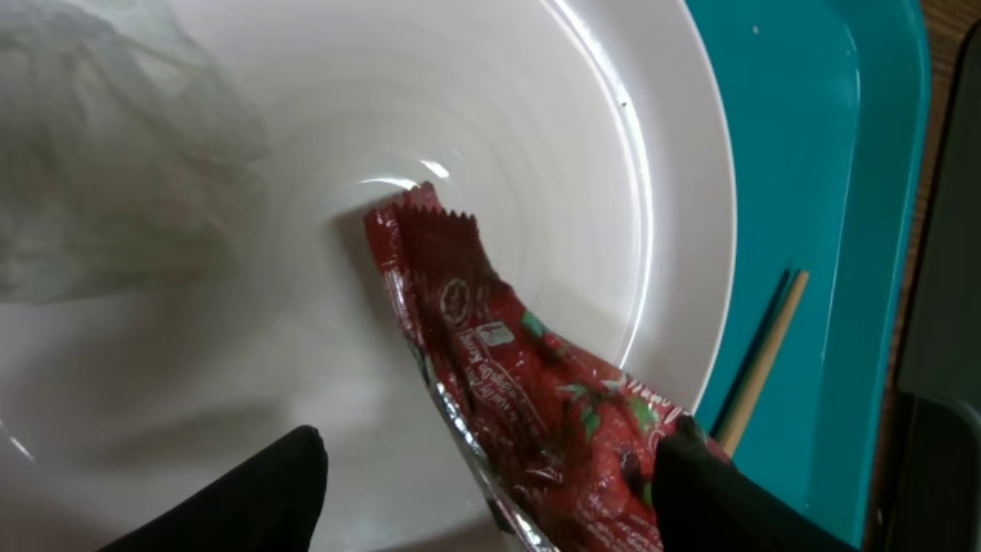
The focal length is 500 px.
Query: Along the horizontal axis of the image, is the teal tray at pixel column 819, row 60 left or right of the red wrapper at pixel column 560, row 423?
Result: right
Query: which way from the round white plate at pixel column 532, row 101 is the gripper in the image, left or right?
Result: left
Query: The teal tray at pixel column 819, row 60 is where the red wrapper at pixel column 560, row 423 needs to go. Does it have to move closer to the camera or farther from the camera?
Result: farther
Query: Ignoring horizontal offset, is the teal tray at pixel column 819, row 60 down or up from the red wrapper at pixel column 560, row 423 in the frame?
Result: up
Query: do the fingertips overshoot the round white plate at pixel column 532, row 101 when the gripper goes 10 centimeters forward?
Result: yes
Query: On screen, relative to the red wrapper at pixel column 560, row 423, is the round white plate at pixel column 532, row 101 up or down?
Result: up
